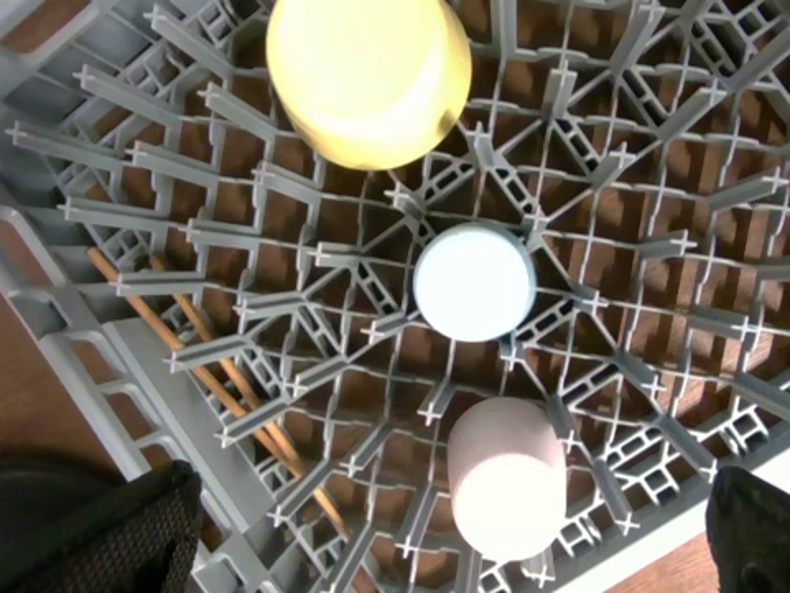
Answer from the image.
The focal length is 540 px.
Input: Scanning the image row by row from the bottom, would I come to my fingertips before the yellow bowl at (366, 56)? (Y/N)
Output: Y
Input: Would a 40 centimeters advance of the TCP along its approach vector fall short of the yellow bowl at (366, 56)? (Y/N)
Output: N
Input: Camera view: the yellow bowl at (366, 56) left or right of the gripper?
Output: left
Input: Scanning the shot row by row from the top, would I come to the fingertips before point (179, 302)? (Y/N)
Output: N
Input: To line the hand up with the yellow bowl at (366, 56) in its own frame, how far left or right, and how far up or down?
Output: left 4.6 centimeters, then up 6.9 centimeters
